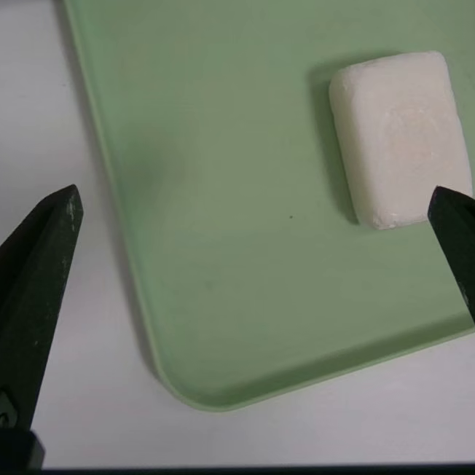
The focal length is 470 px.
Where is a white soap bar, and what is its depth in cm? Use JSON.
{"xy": [400, 139], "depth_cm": 23.6}
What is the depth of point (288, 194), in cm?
25.5
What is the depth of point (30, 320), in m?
0.088
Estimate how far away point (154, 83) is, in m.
0.245
